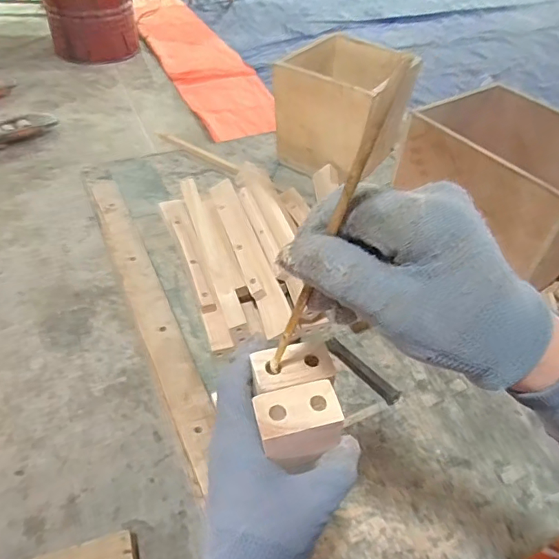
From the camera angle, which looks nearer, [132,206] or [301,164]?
[132,206]

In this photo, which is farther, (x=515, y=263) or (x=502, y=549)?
(x=515, y=263)

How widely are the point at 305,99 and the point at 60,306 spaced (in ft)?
4.235

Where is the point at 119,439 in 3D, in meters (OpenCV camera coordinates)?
(-0.485, 0.485, 1.463)

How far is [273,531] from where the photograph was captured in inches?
10.32

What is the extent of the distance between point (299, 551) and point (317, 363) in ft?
0.337

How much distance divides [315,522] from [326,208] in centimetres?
17.9

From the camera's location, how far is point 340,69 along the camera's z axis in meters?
1.158

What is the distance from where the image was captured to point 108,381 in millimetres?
1592

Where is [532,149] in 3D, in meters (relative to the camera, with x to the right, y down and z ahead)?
(0.504, -0.260, 0.962)

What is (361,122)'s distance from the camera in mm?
970

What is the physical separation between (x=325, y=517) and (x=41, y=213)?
2.361 m

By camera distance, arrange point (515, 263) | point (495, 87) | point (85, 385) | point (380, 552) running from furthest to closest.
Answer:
point (85, 385) → point (495, 87) → point (515, 263) → point (380, 552)

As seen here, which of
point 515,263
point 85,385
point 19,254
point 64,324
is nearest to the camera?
point 515,263

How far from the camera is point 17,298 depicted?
186.5cm

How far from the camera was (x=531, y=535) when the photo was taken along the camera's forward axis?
59.4cm

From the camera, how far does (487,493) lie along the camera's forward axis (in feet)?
2.044

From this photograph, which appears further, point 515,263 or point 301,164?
point 301,164

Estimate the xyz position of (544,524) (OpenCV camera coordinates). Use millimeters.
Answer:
(331, 307, 604)

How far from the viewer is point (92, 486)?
1362mm

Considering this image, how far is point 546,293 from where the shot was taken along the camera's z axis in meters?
0.862

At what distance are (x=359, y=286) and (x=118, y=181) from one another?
972 mm

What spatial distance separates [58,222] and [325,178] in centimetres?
167.5
